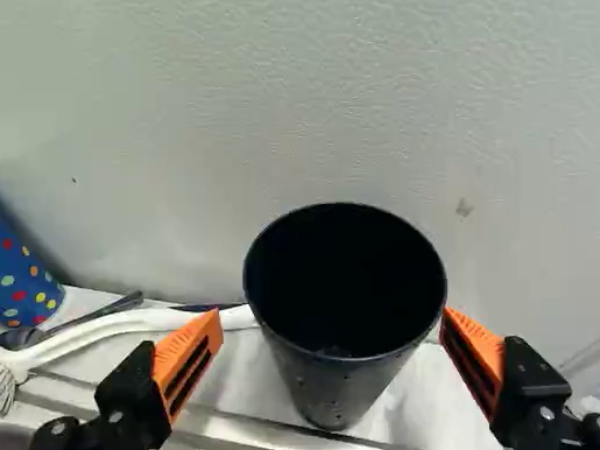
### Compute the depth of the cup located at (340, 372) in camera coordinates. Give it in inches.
It's 3.8 inches away.

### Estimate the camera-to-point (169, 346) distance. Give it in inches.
I'd estimate 5.5 inches.

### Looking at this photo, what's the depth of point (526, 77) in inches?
Point (526, 77) sits about 4.4 inches away.

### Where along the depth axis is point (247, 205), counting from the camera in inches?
Its depth is about 7.9 inches.

